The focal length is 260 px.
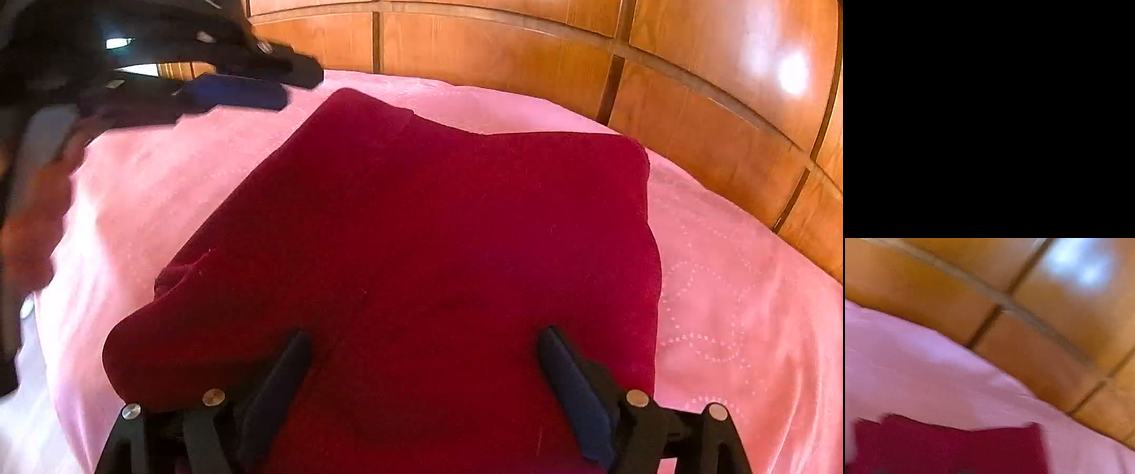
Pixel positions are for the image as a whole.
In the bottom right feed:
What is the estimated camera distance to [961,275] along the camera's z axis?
1.506 feet

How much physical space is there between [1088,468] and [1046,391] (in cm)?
22.0

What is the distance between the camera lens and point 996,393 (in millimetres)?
489

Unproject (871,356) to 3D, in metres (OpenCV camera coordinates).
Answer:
(-0.157, -0.003, 0.330)

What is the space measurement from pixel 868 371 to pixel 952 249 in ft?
0.83

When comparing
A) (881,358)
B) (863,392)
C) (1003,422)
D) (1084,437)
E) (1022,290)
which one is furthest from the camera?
(1084,437)

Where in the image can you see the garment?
[950,461]

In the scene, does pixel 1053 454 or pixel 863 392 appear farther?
pixel 1053 454

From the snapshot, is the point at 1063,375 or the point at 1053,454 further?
the point at 1063,375

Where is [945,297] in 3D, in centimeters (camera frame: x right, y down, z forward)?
(-7.8, -10.9, 47.4)

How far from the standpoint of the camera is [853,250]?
0.38 m

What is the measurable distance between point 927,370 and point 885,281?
0.18 m

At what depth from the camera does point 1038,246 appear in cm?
45.6

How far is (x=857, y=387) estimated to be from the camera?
275mm

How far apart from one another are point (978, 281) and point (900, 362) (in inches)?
8.37

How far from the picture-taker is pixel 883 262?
1.341 feet

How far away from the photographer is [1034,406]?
0.56m

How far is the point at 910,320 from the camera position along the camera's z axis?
479mm
